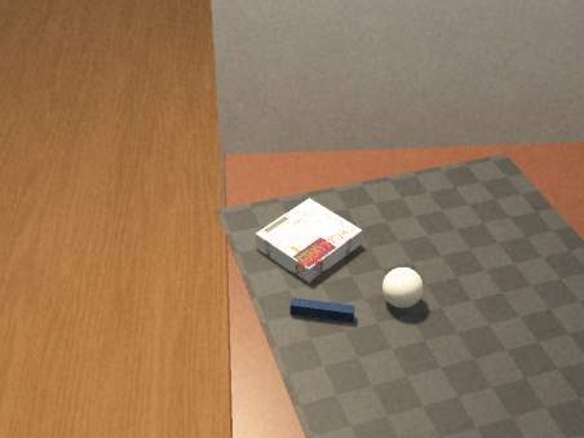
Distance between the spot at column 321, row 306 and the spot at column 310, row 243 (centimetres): 8.3 cm
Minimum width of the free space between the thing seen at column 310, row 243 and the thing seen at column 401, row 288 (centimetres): 6.3 cm
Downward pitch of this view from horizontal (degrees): 40°
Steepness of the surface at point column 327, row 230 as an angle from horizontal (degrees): 0°
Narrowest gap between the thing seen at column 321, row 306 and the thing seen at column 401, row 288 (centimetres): 3.2 cm
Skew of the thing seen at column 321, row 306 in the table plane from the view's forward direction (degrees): 81°
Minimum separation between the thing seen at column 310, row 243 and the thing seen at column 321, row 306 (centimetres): 3.4 cm
